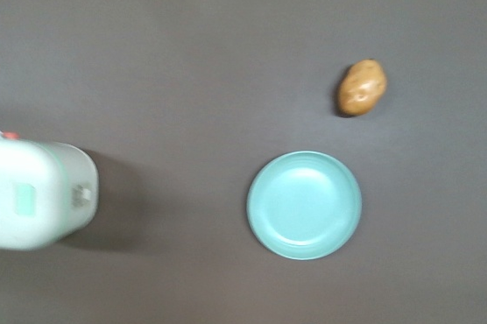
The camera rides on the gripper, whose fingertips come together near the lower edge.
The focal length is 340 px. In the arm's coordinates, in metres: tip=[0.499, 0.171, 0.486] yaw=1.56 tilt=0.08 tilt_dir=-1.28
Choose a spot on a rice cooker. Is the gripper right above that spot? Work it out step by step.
Rice cooker: pixel (17, 193)
Spot straight below the gripper: (241, 196)
Error right in the image ≈ -0.299 m
Error up in the image ≈ 0.030 m
Image right, in the arm's axes = (cos(yaw), sin(yaw)) = (cos(1.56), sin(1.56)) = (0.011, 1.000)
Image up, in the arm's axes = (-sin(yaw), cos(yaw)) = (-1.000, 0.011)
Move = error right × image right + error up × image up = -0.299 × (0.011, 1.000) + 0.030 × (-1.000, 0.011) = (-0.033, -0.299) m
New position = tip + move = (0.499, 0.171) + (-0.033, -0.299) = (0.466, -0.128) m
Length of the move = √((-0.033)² + (-0.299)²) = 0.301 m
Lined up (within 0.02 m)? 0.301 ≥ 0.02, so no
